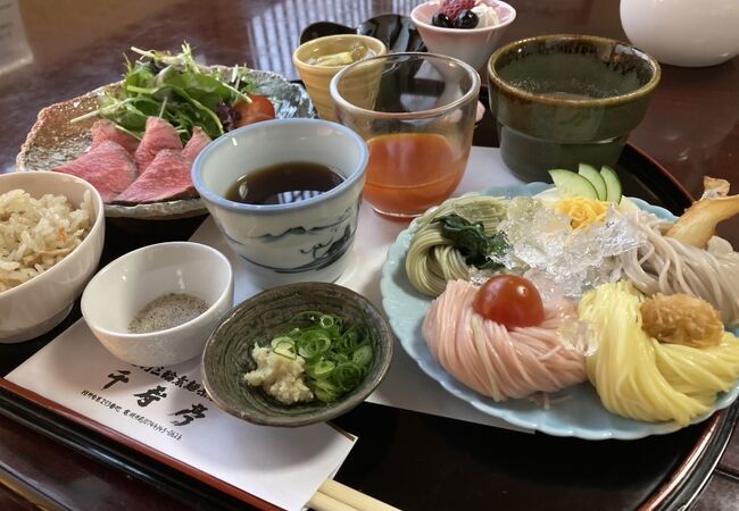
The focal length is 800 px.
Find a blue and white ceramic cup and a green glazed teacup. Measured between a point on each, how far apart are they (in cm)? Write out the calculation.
Blue and white ceramic cup: pixel (292, 223), depth ≈ 36.3 cm
Green glazed teacup: pixel (567, 101), depth ≈ 41.1 cm
Difference across the image ≈ 15.1 cm
Depth difference = 41.1 - 36.3 = 4.8 cm
Straight-line distance = √(difference across the image² + depth difference²) = √(15.1² + 4.8²) = 15.8 cm
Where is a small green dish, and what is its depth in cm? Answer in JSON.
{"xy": [271, 324], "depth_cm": 36.2}
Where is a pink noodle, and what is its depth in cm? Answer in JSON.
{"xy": [500, 348], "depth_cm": 32.5}
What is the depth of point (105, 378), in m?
0.359
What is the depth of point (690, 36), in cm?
54.9
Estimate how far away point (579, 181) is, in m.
0.412
